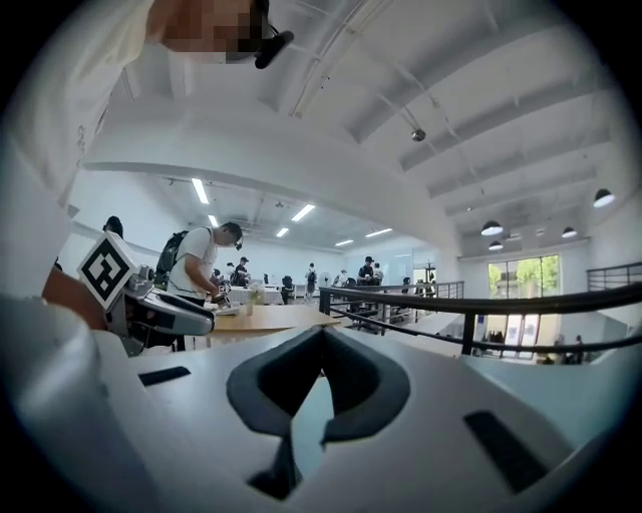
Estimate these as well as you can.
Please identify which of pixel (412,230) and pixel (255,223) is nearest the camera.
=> pixel (412,230)
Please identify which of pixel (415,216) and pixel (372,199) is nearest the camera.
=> pixel (372,199)
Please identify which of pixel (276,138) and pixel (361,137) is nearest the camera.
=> pixel (276,138)
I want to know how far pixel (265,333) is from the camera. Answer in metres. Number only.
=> 0.94
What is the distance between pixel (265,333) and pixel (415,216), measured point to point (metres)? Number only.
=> 3.76
